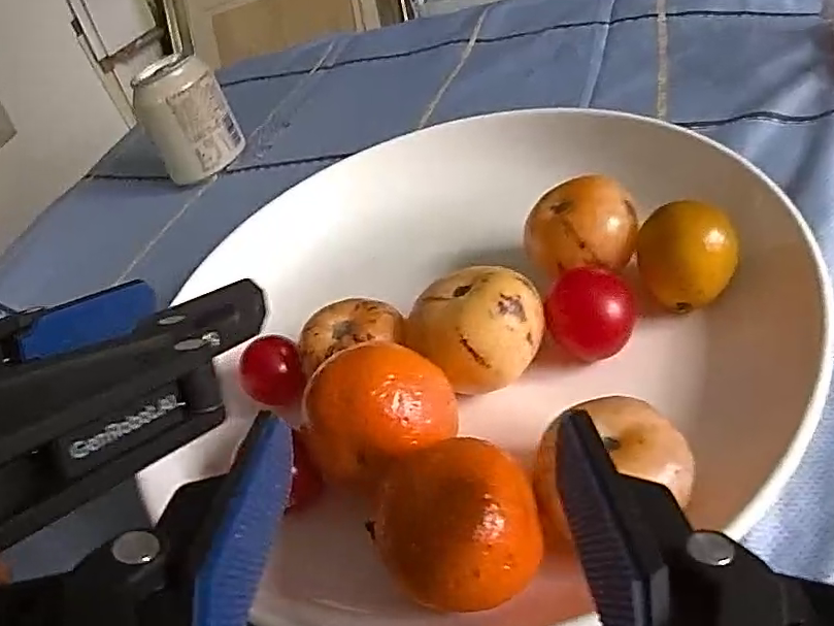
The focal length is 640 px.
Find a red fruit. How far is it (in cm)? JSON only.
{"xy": [588, 304], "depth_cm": 20.1}
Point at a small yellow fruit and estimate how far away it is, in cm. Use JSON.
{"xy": [686, 244], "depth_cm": 20.0}
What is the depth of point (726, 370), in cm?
18.9
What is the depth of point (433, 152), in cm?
31.7
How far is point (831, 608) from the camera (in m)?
0.065
